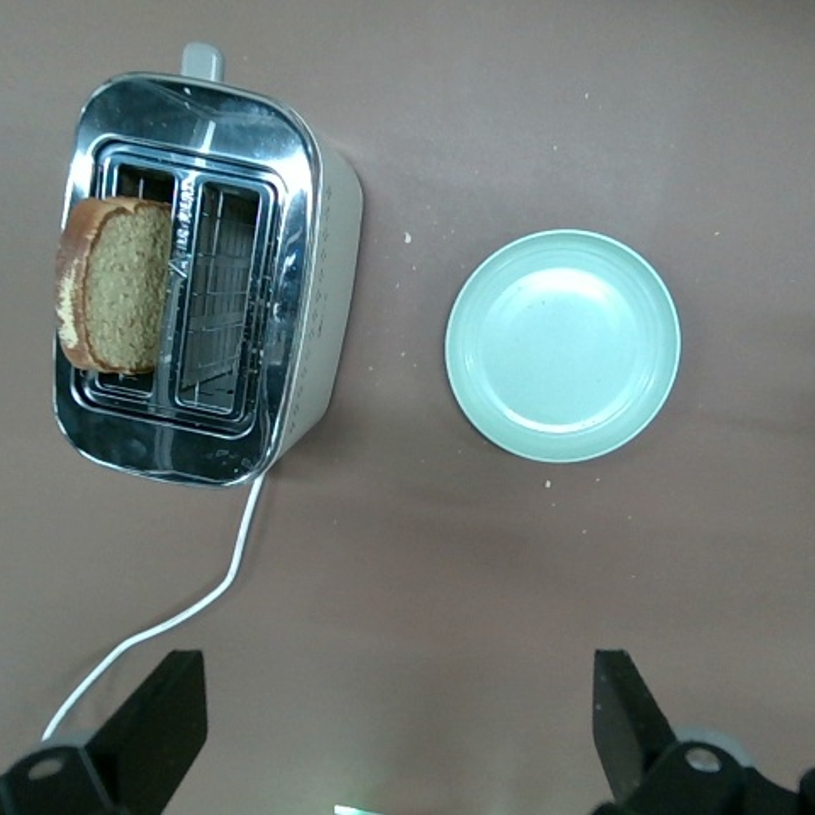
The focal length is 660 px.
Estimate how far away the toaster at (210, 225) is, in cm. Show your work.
Physical size ≈ 24.1 cm
Edge pixels: (174, 480), (231, 87)
Size in the image = sqrt((231 - 174)^2 + (480 - 87)^2) = 397 px
Distance from the camera = focal length * physical size / size in the image = 660 * 24.1 / 397 = 40.1 cm
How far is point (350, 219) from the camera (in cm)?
50.0
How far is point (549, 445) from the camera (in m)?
0.58
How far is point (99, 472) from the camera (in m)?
0.62
